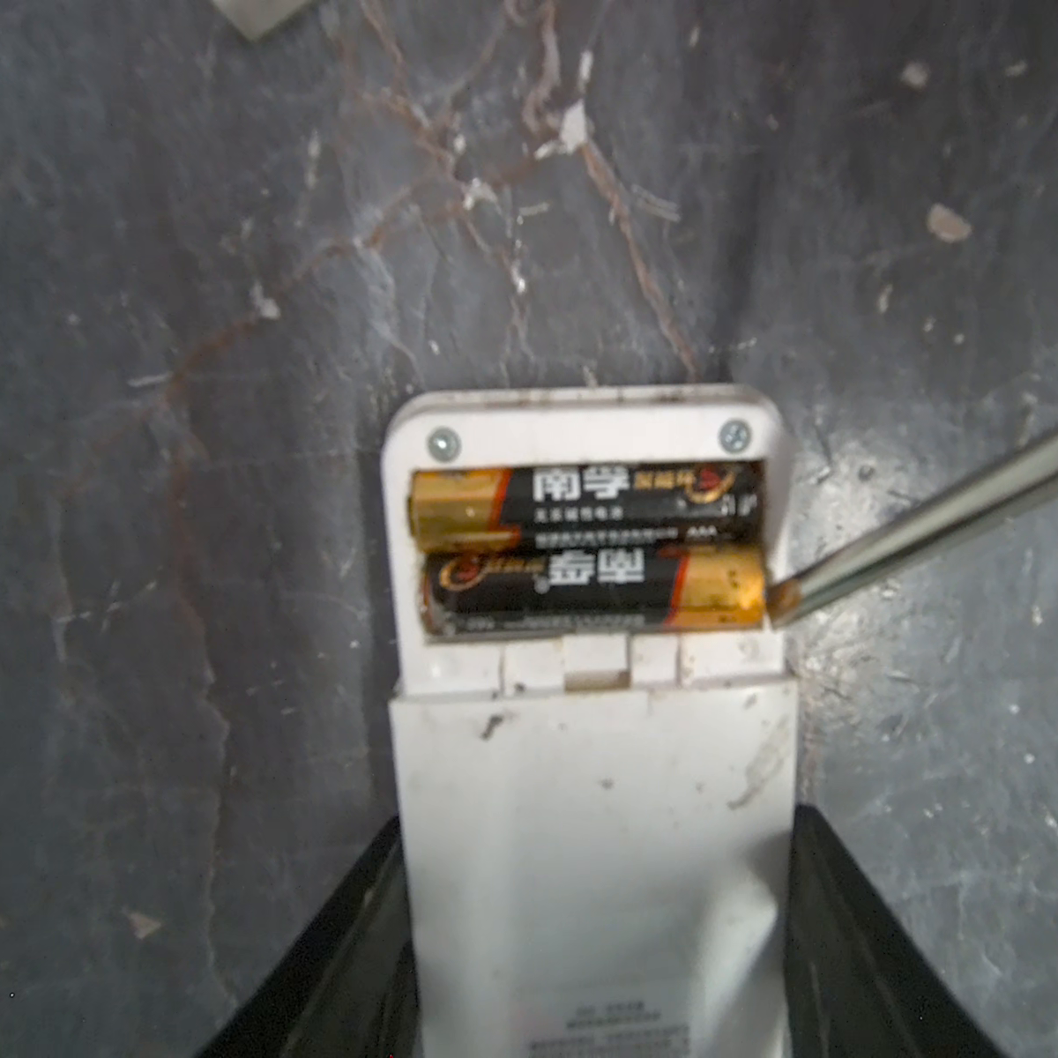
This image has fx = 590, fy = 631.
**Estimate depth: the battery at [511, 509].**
~0.074 m

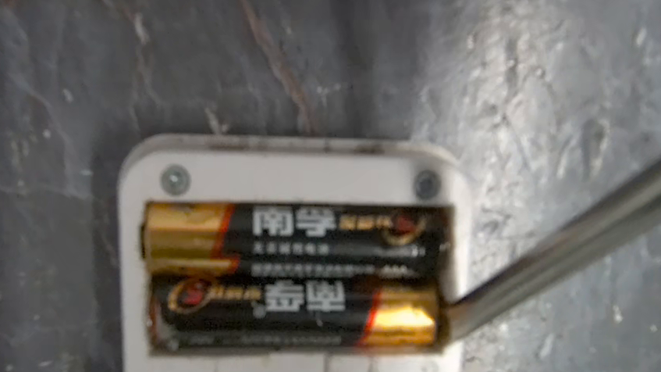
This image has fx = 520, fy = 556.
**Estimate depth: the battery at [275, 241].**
~0.074 m

